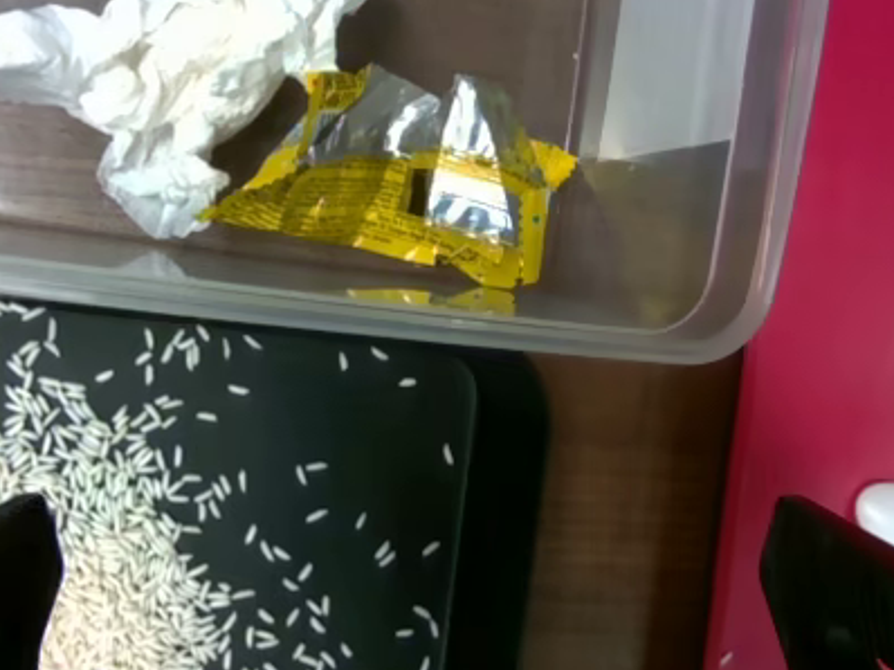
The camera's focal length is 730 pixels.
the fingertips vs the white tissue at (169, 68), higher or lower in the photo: lower
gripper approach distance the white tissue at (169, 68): 0.126 m
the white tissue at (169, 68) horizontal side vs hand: left
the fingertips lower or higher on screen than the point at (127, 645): higher
